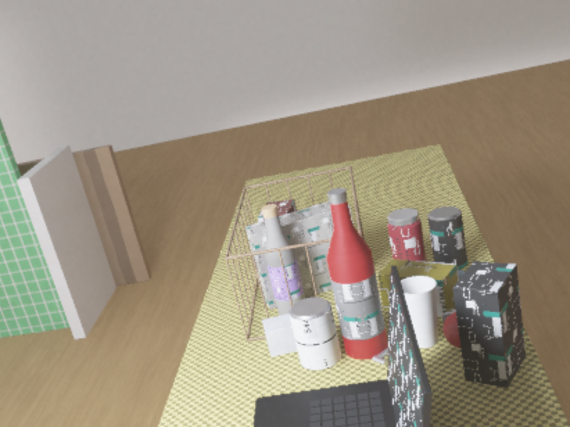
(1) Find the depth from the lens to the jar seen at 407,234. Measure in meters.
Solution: The camera is 1.51 m from the jar seen at 407,234.
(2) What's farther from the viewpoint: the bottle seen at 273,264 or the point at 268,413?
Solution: the bottle seen at 273,264
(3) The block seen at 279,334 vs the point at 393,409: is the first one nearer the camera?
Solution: no
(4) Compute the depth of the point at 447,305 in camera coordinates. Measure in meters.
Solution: Its depth is about 1.33 m.
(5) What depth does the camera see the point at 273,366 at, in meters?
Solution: Roughly 1.30 m.
